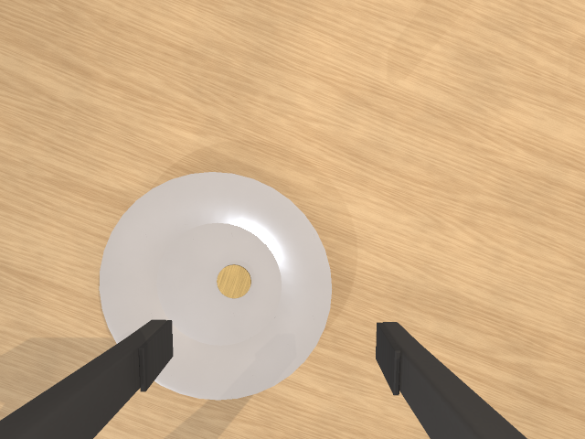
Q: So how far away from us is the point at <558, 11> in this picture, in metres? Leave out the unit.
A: 0.195
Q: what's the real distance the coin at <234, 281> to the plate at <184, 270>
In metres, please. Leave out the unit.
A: 0.039
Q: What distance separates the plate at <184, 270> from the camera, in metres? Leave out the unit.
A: 0.207
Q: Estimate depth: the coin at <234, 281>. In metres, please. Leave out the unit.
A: 0.206
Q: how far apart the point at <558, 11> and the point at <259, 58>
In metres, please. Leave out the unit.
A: 0.217
